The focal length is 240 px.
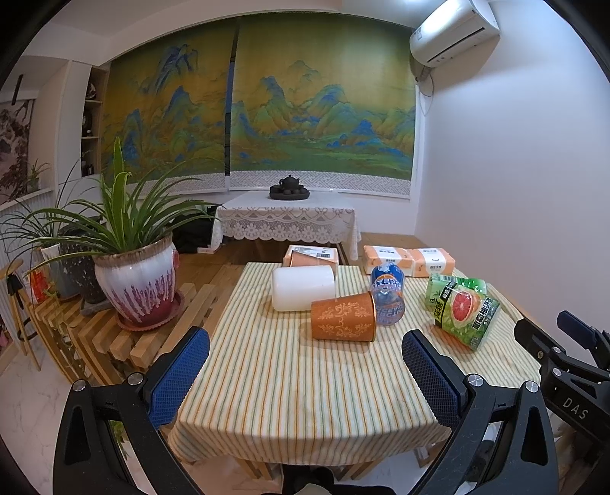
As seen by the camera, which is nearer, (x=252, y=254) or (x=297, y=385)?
(x=297, y=385)

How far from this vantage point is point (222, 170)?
1704 millimetres

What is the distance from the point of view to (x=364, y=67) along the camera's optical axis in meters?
1.370

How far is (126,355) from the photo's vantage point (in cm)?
28.9

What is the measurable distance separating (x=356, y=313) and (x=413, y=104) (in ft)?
6.450

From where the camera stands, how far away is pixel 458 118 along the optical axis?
109.1 centimetres

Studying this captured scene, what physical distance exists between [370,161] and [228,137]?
3.717 ft

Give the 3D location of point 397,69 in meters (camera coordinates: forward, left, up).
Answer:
(1.352, -0.749, 1.564)

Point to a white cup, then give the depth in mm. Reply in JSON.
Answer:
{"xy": [303, 288], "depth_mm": 355}

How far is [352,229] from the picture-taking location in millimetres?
1165

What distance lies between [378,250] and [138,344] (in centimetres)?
54.2

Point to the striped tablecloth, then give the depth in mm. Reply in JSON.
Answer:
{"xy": [305, 381], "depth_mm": 258}

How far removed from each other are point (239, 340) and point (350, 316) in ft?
0.525

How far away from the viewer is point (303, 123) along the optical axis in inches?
62.52

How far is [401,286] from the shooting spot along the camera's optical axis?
373 mm

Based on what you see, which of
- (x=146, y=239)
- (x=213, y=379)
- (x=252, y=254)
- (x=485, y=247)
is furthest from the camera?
(x=252, y=254)

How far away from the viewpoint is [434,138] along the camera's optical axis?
4.759ft

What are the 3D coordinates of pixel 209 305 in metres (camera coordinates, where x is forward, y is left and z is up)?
(0.432, 0.193, -0.094)

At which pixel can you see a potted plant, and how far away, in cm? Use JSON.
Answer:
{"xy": [137, 289], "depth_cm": 28.6}

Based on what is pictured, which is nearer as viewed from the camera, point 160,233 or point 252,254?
point 160,233
